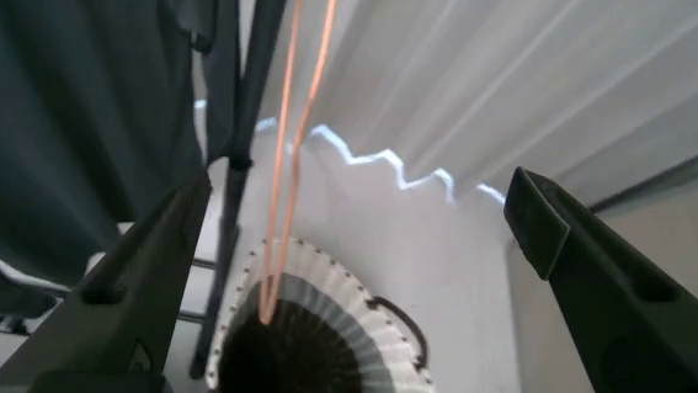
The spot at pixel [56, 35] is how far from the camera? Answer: 31.0cm
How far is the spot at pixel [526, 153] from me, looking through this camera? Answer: 124.5cm
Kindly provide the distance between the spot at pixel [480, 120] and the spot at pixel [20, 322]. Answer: 116.2cm
